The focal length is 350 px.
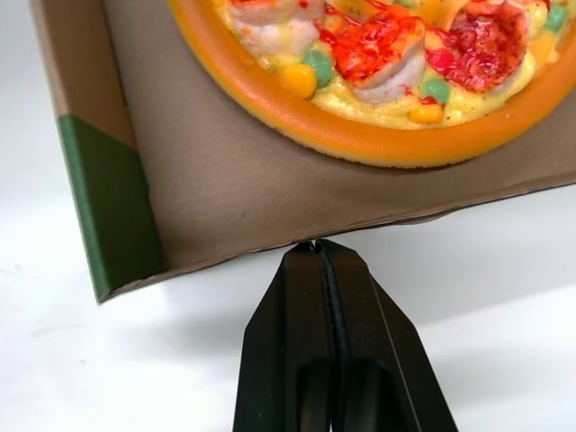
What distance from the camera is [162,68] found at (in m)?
0.13

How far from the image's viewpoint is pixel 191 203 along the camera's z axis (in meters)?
0.13

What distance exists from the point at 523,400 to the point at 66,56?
0.640 feet

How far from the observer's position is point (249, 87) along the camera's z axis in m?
0.12

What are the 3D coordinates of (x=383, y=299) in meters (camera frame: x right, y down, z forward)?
(0.019, 0.016, 0.071)

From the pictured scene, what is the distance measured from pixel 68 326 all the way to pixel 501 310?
0.16m

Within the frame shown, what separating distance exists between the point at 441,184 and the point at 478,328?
57mm

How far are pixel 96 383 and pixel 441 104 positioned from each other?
0.15 metres

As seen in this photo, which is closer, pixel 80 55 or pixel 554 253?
pixel 80 55

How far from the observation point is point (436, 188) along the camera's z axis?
0.13 m

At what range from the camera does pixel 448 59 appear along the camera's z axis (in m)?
0.12

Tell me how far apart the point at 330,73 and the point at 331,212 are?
0.05 m

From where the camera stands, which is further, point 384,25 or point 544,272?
point 544,272

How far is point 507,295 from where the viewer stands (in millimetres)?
137

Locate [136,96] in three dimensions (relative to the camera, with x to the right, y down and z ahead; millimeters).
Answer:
(-56, -45, 131)

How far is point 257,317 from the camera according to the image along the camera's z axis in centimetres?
6.8

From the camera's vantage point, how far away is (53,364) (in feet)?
0.40

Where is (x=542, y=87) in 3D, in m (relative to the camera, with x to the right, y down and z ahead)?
(0.089, -0.045, 0.124)

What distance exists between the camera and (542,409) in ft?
0.44

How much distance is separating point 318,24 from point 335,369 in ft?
0.35

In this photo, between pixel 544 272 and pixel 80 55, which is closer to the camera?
pixel 80 55
